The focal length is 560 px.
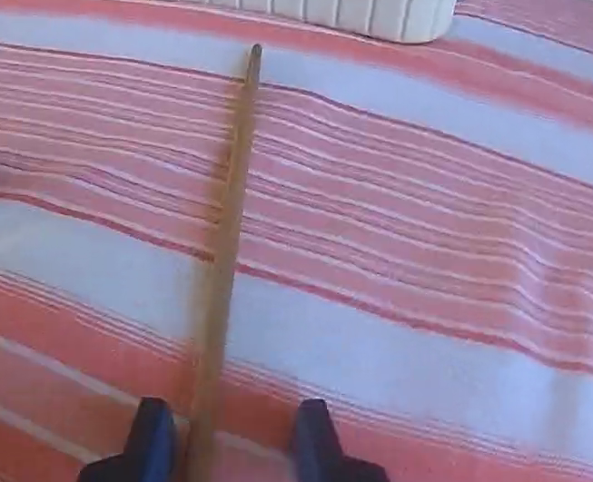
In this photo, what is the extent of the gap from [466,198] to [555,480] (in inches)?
3.68

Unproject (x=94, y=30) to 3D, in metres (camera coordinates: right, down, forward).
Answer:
(-0.087, -0.095, 0.224)

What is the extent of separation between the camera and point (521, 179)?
0.187 m

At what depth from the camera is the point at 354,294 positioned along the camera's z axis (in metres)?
0.150

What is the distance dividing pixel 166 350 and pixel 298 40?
15.0cm

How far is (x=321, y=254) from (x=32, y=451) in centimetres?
9.3

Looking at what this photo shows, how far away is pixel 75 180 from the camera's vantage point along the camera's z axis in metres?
0.164

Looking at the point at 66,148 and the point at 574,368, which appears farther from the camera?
the point at 66,148

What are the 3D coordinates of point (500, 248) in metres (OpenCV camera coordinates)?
(0.063, 0.002, 0.165)

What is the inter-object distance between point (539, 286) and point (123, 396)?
0.122 metres

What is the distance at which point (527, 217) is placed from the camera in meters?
0.175

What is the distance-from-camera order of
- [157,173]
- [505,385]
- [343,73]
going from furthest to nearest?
[343,73] > [157,173] > [505,385]

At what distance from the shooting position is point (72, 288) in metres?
0.141

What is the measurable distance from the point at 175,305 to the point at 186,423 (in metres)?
0.033

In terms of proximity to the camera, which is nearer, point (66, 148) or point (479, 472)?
point (479, 472)

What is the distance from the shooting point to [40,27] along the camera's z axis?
0.226 meters

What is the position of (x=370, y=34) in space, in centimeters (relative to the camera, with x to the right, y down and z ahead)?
(3.5, -9.2, 23.6)

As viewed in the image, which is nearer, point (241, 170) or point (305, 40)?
point (241, 170)

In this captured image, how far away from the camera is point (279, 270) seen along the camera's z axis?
0.152 m

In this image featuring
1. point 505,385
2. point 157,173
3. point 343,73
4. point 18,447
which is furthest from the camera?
point 343,73

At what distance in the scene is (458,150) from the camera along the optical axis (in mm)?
193

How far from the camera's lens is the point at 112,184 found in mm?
166

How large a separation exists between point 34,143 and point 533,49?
0.750 feet
